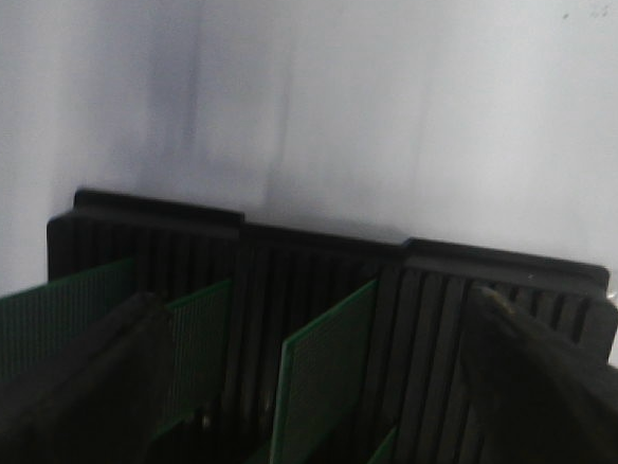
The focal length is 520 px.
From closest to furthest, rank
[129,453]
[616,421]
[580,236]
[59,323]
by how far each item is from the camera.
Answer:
[616,421]
[129,453]
[59,323]
[580,236]

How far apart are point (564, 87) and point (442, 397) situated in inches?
6.04

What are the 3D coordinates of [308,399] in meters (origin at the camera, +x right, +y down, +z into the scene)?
(0.000, 0.062, 0.195)

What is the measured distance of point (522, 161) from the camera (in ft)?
0.816

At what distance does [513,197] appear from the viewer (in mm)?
252

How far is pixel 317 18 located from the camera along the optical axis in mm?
254

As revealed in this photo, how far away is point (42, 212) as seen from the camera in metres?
0.290

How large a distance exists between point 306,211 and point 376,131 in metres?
0.054

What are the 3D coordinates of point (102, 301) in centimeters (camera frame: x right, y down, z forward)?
(-9.1, 3.0, 23.1)

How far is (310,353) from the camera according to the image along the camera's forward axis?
7.39 inches

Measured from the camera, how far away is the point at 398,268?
0.231 meters

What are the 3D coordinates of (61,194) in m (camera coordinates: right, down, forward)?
(-0.136, -0.021, 0.287)

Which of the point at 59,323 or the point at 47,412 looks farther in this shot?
the point at 59,323

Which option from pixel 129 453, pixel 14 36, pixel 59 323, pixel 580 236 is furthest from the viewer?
pixel 14 36

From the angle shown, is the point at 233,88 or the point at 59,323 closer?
the point at 59,323

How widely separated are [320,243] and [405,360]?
0.216 ft

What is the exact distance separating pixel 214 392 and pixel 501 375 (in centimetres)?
18.2

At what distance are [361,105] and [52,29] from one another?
0.170m

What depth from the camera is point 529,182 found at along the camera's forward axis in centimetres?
25.0

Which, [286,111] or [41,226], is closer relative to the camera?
[286,111]

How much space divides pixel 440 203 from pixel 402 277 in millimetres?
50

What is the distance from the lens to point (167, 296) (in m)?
0.250

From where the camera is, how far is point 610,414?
0.222ft
